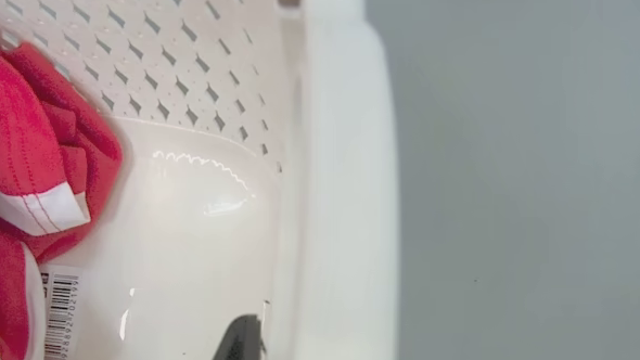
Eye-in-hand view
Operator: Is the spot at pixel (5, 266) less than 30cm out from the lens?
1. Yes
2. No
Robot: 1. Yes
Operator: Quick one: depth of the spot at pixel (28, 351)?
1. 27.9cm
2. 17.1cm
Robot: 2. 17.1cm
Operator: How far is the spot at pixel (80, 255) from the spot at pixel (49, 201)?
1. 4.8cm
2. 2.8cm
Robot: 2. 2.8cm
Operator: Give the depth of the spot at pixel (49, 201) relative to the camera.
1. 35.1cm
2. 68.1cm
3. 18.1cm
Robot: 3. 18.1cm
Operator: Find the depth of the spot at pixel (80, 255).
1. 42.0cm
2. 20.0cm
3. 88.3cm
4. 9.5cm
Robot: 2. 20.0cm
